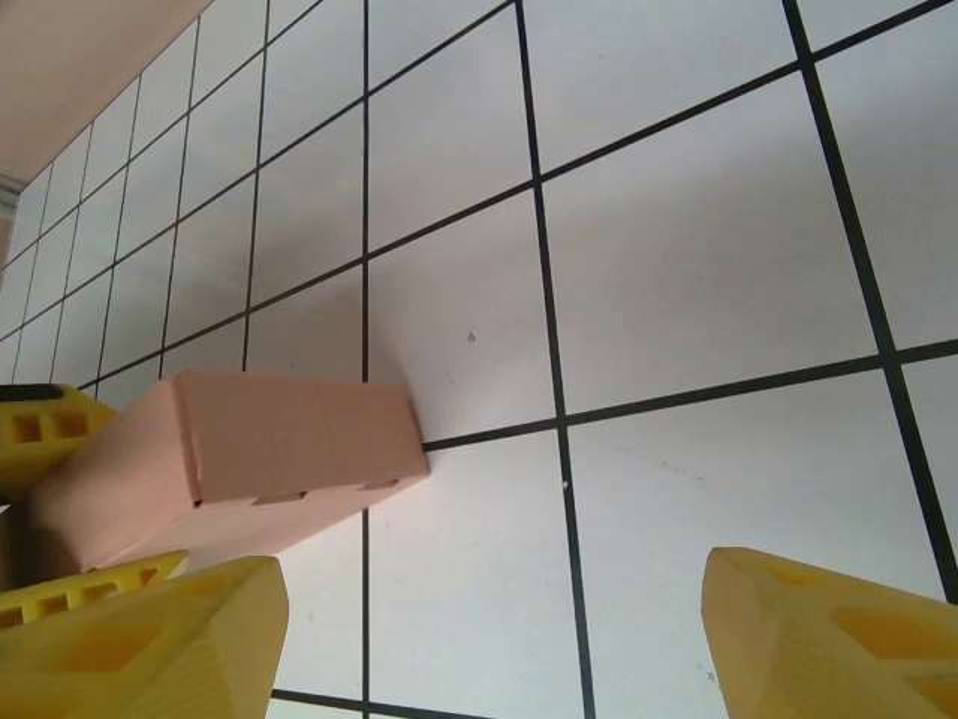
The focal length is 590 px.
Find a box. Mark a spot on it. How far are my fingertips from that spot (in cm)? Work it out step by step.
Where the fingertips would meet: at (491, 584), depth: about 9.3 cm
Box: at (228, 465), depth: about 17.0 cm
Forward = object depth - fingertip depth = 17.0 - 9.3 = 7.7 cm
Right of the fingertips: about -7.4 cm
Down from the fingertips: about -0.6 cm
Total distance = sqrt(forward^2 + right^2 + down^2) = sqrt(7.7^2 + (-7.4)^2 + (-0.6)^2) = 10.7 cm
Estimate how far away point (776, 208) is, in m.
0.183
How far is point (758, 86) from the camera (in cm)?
19.5
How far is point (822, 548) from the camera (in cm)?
15.7
